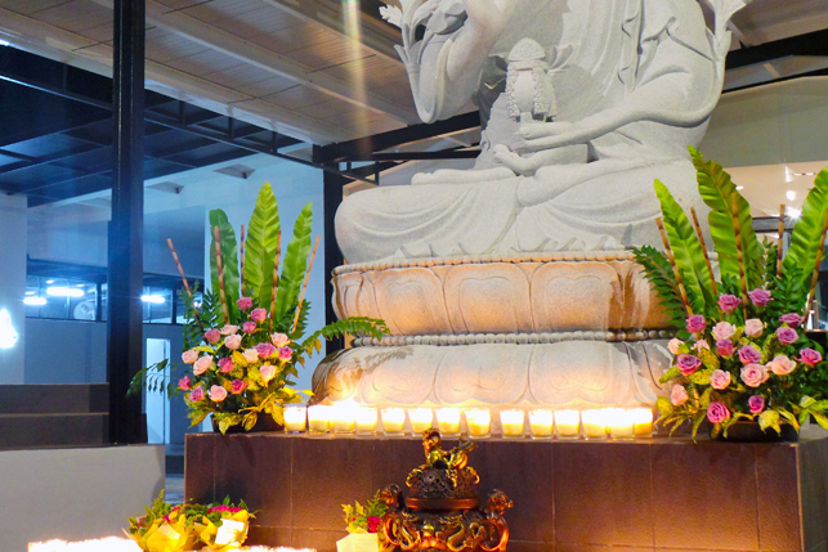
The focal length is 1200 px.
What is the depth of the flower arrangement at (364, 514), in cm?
324.0
